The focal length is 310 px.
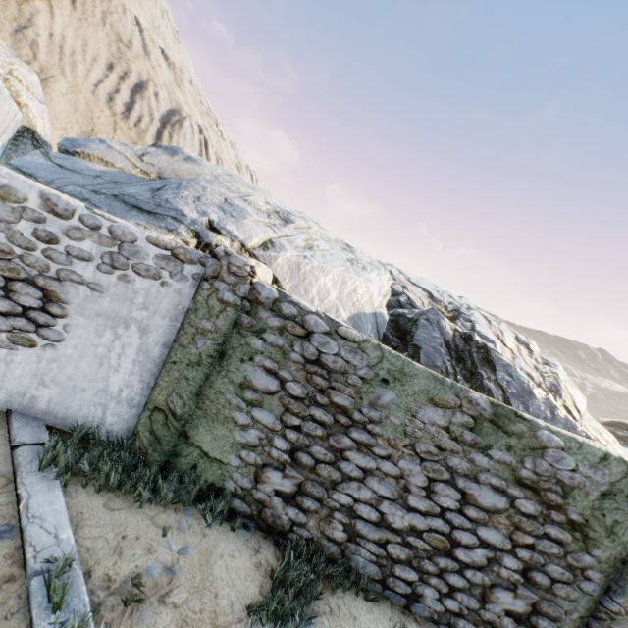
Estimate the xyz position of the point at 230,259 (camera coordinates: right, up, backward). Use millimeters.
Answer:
(-1103, 716, -4129)

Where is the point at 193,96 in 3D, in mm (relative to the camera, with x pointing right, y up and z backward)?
(-15013, 27147, -39219)

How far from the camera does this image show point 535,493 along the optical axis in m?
3.91

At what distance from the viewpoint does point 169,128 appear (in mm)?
28969

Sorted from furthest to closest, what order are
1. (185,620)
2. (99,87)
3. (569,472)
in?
1. (99,87)
2. (569,472)
3. (185,620)

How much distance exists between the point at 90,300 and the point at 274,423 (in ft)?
9.58

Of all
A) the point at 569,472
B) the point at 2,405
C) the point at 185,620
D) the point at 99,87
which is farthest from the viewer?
the point at 99,87

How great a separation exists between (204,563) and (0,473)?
2.41 metres

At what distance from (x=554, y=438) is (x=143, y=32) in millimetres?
52153

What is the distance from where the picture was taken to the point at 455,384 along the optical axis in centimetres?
402

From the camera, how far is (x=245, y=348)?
418 centimetres

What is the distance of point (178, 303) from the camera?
4301mm

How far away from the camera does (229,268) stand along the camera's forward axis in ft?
13.5

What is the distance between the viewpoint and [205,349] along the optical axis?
4.16 metres

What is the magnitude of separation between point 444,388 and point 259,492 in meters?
2.81

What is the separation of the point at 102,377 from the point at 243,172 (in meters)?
67.7

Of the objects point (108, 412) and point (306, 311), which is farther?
point (108, 412)

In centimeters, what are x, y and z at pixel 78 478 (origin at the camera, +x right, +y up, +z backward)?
(-281, -196, -375)

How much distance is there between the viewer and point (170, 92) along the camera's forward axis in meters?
33.5

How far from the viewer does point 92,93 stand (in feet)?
80.5

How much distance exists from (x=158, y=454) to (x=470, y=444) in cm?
411

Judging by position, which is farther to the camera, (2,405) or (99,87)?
(99,87)
